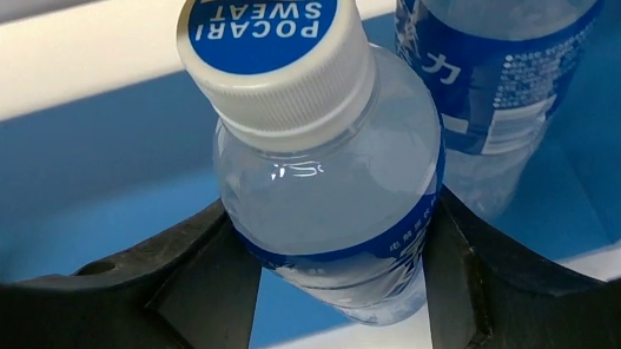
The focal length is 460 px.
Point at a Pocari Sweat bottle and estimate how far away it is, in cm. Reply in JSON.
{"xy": [316, 156], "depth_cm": 8.7}
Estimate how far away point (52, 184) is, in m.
0.300
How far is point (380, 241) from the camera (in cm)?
9.7
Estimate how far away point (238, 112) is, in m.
0.072
